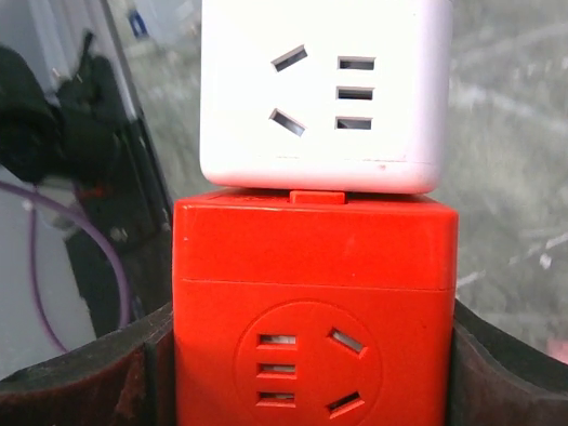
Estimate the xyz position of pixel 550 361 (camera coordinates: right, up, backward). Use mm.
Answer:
(46, -26, -76)

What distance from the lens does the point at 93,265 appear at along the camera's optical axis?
470 millimetres

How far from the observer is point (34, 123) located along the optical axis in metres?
0.360

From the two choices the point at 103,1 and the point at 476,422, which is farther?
the point at 103,1

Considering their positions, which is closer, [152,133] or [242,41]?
[242,41]

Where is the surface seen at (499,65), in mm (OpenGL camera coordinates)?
(145, 100, -305)

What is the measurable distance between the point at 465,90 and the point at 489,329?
259 millimetres

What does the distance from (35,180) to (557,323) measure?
39.8cm

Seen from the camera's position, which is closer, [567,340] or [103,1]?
[567,340]

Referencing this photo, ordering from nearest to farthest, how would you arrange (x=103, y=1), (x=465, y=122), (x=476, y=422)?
(x=476, y=422), (x=465, y=122), (x=103, y=1)

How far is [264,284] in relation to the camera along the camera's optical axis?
0.095m

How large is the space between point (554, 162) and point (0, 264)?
552mm

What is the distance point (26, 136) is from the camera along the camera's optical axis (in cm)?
36.1

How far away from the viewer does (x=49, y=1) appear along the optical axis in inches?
21.60

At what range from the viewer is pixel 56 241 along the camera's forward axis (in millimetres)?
500

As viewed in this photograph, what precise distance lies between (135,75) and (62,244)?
0.184m

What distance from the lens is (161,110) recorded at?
0.453 meters

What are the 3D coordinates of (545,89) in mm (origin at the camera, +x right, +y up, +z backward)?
(170, 81, -288)

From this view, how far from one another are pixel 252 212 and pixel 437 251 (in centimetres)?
3.8

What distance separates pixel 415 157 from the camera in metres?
0.097

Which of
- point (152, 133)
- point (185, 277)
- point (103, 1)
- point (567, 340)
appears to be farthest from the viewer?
point (103, 1)

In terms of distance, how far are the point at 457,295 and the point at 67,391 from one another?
28.0cm

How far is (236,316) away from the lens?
9.7cm
